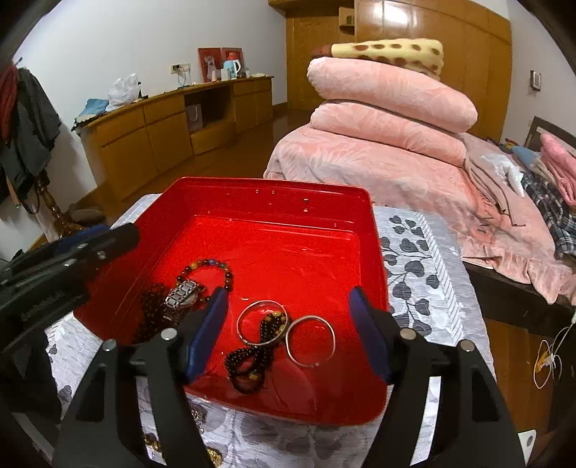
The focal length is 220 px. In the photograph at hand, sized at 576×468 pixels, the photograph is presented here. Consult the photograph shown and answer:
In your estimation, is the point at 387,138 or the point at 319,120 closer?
the point at 387,138

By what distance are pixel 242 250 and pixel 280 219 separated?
6.5 cm

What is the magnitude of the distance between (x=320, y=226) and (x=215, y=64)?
2635 mm

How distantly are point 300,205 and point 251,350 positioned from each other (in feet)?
0.573

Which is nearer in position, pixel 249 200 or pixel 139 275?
pixel 139 275

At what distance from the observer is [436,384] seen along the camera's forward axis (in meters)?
0.130

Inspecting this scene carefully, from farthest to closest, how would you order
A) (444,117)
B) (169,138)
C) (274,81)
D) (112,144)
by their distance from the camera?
(274,81) > (169,138) > (112,144) > (444,117)

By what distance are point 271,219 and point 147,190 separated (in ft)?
4.756

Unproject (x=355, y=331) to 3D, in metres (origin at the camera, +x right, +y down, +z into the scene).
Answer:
(0.060, 0.087, 0.182)

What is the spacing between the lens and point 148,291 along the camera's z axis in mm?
200

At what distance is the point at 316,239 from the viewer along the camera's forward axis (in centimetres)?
27.4

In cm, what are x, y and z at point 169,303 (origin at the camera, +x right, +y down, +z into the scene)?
(-11.1, 6.3, 17.9)

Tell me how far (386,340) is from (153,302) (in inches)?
8.45

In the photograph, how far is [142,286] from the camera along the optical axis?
21.0 centimetres

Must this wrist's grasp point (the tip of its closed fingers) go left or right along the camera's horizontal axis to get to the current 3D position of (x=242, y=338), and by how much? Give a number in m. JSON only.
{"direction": "left", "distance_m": 0.041}

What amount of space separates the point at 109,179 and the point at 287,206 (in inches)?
57.08

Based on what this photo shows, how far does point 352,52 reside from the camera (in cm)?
57.5

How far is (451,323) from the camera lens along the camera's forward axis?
0.568 ft

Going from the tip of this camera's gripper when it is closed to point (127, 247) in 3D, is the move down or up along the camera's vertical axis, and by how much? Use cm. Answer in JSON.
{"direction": "up", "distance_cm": 2.9}

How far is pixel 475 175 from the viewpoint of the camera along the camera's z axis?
54.8 centimetres

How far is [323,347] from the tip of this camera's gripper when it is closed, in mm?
78

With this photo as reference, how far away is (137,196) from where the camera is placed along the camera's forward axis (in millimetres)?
1273

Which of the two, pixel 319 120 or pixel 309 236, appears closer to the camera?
pixel 309 236

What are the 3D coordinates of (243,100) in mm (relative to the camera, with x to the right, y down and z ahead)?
(-469, -1384, 1928)

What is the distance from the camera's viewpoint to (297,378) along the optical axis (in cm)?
15.2

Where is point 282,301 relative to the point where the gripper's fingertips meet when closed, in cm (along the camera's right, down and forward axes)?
(-0.7, 2.7, 8.1)

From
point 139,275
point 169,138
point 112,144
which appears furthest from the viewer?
point 169,138
